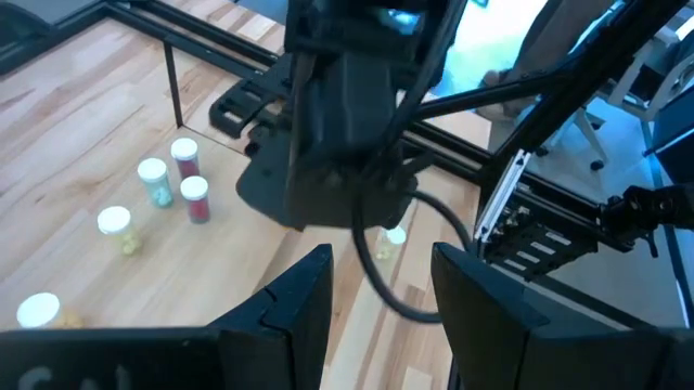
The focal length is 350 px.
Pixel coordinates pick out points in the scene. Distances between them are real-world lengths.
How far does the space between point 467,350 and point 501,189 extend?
1.662 feet

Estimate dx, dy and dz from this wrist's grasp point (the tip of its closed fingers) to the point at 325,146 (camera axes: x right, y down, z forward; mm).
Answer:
(-20, -40, 35)

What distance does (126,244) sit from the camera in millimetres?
354

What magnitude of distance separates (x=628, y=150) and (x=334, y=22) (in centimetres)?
292.3

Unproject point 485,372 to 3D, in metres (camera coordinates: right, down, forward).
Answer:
(0.029, 0.037, 0.074)

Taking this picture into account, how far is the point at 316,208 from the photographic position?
17.3cm

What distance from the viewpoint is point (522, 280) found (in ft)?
2.492

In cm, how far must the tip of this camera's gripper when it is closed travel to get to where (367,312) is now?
35.8

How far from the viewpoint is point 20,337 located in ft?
0.118

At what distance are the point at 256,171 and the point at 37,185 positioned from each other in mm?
373

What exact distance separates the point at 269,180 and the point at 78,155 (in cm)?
38.3

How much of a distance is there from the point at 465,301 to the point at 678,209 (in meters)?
0.636

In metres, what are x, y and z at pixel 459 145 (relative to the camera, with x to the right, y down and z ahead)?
(0.195, -0.094, 0.628)

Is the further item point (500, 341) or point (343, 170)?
point (343, 170)

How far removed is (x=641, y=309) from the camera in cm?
164.4

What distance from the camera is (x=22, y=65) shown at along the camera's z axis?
20.13 inches

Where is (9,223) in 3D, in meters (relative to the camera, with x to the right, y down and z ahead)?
(-0.387, 0.029, 0.394)

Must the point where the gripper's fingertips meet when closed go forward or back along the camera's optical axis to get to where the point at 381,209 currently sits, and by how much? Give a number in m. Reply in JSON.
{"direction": "forward", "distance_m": 0.067}

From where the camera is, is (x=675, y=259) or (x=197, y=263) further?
(x=675, y=259)

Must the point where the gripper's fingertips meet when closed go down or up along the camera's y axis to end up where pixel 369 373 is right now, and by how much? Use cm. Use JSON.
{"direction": "down", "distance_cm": 18.4}

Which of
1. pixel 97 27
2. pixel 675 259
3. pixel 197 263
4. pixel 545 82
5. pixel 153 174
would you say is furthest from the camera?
pixel 675 259

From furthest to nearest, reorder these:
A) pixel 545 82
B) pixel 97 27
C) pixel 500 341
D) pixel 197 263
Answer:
pixel 97 27
pixel 545 82
pixel 197 263
pixel 500 341

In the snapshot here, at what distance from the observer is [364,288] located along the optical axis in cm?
46.1

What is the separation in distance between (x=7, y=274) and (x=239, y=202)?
0.247 meters

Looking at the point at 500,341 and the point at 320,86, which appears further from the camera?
the point at 320,86

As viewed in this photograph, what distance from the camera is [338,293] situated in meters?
0.448

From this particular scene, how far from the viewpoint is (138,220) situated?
0.389 meters
